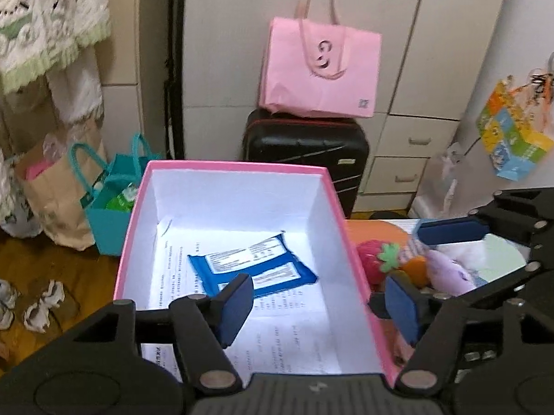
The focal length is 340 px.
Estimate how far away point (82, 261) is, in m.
1.048
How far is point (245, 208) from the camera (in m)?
0.414
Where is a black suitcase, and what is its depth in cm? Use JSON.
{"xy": [279, 137], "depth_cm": 91.9}
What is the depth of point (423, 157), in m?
1.378
